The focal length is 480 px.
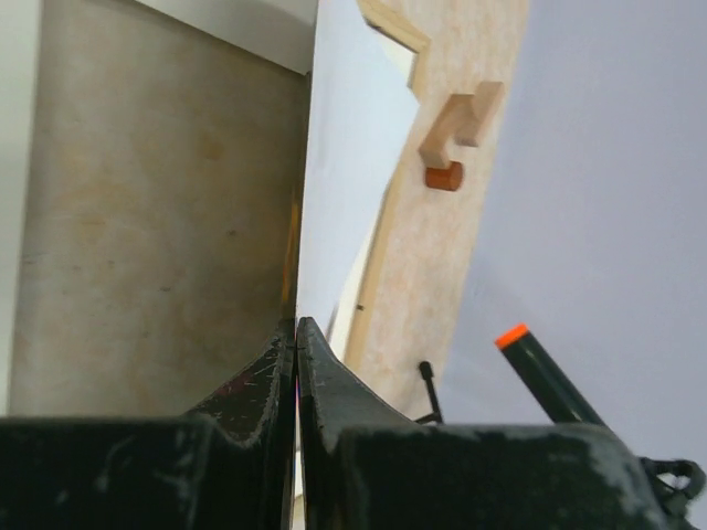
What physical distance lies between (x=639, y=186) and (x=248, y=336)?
46.5cm

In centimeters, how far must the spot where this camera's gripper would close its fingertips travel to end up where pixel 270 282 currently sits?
20.4

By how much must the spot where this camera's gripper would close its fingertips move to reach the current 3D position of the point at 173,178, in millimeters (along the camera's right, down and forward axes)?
(-84, -71, 114)

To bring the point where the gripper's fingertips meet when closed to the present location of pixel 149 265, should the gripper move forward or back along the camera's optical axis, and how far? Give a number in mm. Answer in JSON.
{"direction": "forward", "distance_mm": 116}

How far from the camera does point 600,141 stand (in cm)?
57.2

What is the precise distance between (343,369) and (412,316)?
448mm

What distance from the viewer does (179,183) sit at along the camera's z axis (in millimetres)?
266

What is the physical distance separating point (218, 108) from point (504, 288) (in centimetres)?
47.7

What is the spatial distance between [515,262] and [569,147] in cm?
15.1

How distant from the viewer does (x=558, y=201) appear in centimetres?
60.1

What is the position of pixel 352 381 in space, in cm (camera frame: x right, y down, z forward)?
(0.0, 2.4, 9.9)

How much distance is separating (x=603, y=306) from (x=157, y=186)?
1.711ft

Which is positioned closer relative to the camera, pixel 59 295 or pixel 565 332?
pixel 59 295

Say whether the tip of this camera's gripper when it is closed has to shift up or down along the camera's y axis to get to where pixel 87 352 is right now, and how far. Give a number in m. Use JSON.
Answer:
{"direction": "down", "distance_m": 0.026}

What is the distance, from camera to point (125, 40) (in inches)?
8.75

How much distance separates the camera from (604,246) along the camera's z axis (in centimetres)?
57.7

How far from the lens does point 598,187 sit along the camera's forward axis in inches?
22.71

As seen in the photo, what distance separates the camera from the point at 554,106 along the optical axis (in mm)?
597

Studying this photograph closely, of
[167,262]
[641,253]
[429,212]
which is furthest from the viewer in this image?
[641,253]

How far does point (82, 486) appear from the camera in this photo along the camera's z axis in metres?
0.03

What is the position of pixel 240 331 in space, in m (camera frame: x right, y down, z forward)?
(-0.081, 0.048, 0.335)

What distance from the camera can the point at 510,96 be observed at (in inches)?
24.08

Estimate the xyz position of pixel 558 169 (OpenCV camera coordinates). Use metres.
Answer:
(0.245, -0.115, 0.599)

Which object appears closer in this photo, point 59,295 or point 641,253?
point 59,295

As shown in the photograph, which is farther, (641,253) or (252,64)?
(641,253)

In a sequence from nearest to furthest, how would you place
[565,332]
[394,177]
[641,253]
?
[394,177], [641,253], [565,332]

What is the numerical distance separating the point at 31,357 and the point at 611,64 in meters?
0.62
